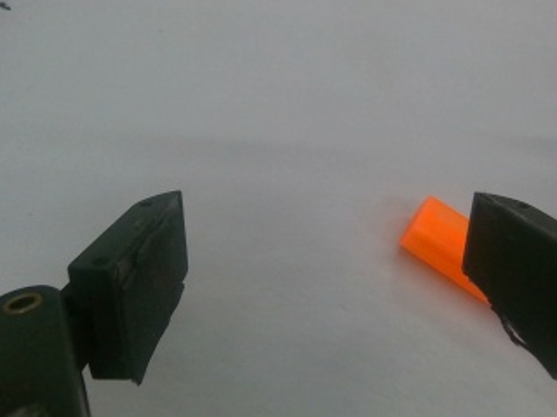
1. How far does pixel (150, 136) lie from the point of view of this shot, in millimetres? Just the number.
163
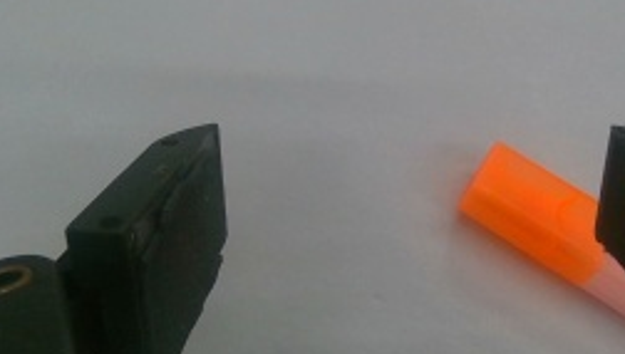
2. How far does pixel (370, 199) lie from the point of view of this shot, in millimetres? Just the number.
158
